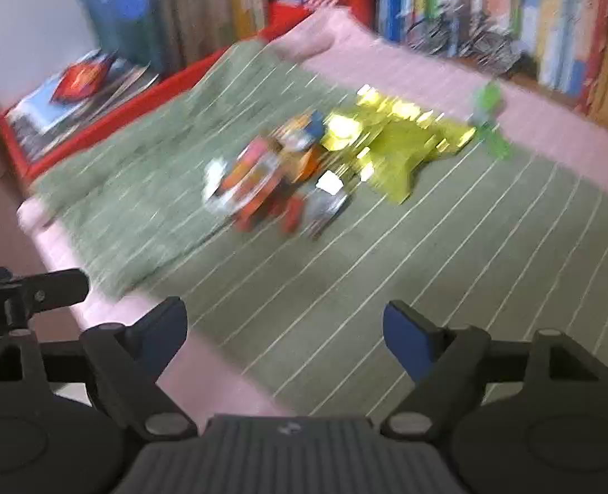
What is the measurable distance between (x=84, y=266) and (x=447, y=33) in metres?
0.584

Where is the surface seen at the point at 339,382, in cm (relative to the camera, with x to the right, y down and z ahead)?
(2.6, 9.9, 29.1)

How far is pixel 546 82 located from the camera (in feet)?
1.659

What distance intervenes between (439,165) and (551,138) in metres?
0.164

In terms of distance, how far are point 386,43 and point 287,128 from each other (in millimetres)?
305

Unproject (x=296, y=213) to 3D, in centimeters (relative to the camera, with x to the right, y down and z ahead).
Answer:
(-0.7, -3.1, 39.2)

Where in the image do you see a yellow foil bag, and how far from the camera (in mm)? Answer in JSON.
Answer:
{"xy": [398, 150], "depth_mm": 383}

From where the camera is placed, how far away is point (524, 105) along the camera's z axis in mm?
471

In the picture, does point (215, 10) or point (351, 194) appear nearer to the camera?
point (351, 194)

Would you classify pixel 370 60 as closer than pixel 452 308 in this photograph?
No

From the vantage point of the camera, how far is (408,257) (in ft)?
1.145

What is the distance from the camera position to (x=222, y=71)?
520 millimetres

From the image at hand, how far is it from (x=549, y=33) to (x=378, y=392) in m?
0.521

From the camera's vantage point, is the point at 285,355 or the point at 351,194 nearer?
the point at 285,355

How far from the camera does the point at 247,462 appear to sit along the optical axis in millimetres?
51

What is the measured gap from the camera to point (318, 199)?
1.307 feet

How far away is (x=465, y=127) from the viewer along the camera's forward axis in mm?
429

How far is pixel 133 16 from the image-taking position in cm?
50.9
